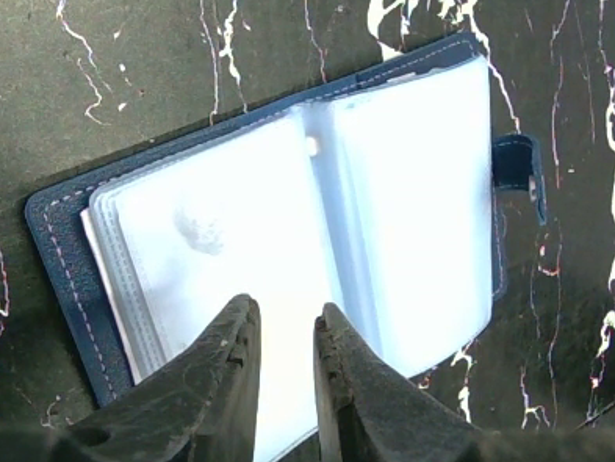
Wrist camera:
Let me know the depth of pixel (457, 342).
23.2 cm.
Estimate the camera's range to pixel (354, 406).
8.6 cm.
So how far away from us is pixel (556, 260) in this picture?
29.7 cm.
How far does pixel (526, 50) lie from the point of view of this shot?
25.6 cm.
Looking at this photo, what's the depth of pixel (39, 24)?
14.8 cm.
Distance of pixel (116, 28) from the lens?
15.9 cm.
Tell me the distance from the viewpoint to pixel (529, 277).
28.7 cm.
